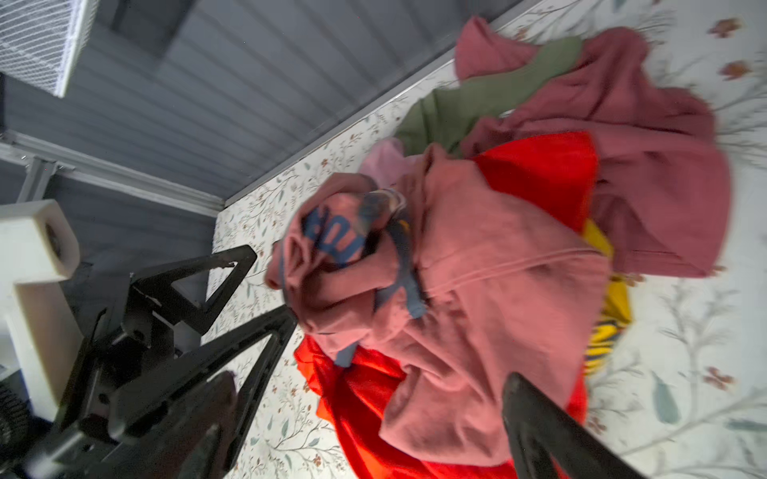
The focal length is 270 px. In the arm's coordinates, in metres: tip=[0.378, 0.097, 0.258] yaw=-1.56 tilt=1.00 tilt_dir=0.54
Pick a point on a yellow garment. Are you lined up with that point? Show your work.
Yellow garment: at (613, 321)
Spot straight below the gripper: (481, 360)
Offset right in the picture ≈ 0.078 m
Offset up in the picture ≈ 0.023 m
Picture right, in the arm's axes = (cos(yaw), sin(yaw)) = (cos(-1.56), sin(-1.56)) = (0.011, -1.000)
Picture up, in the arm's axes = (-sin(yaw), cos(yaw)) = (1.000, 0.011)
Move = offset right · picture right + offset up · picture up = 0.078 · (0.011, -1.000) + 0.023 · (1.000, 0.011) = (0.024, -0.078) m
Goal = tip + move = (0.378, 0.097) + (0.024, -0.078) = (0.402, 0.019) m
Length of the move = √(0.024² + (-0.078)²) = 0.082 m
Lined up (within 0.02 m)? 0.082 ≥ 0.02, so no
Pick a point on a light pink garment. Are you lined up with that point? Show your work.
Light pink garment: at (512, 276)
Spot straight below the gripper: (481, 360)
Offset right in the picture ≈ 0.029 m
Offset up in the picture ≈ 0.053 m
Picture right, in the arm's axes = (cos(yaw), sin(yaw)) = (cos(-1.56), sin(-1.56)) = (0.011, -1.000)
Picture up, in the arm's axes = (-sin(yaw), cos(yaw)) = (1.000, 0.011)
Move = offset right · picture right + offset up · picture up = 0.029 · (0.011, -1.000) + 0.053 · (1.000, 0.011) = (0.053, -0.028) m
Goal = tip + move = (0.378, 0.097) + (0.053, -0.028) = (0.431, 0.069) m
Length of the move = √(0.053² + (-0.028)²) = 0.060 m
Lined up (within 0.02 m)? 0.060 ≥ 0.02, so no
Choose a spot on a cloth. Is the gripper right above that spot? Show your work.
Cloth: at (440, 118)
Spot straight below the gripper: (481, 360)
Offset right in the picture ≈ -0.041 m
Offset up in the picture ≈ 0.282 m
Picture right, in the arm's axes = (cos(yaw), sin(yaw)) = (cos(-1.56), sin(-1.56)) = (0.011, -1.000)
Picture up, in the arm's axes = (-sin(yaw), cos(yaw)) = (1.000, 0.011)
Move = offset right · picture right + offset up · picture up = -0.041 · (0.011, -1.000) + 0.282 · (1.000, 0.011) = (0.282, 0.044) m
Goal = tip + move = (0.378, 0.097) + (0.282, 0.044) = (0.660, 0.141) m
Length of the move = √(0.282² + 0.044²) = 0.285 m
Lined up (within 0.02 m)? 0.285 ≥ 0.02, so no
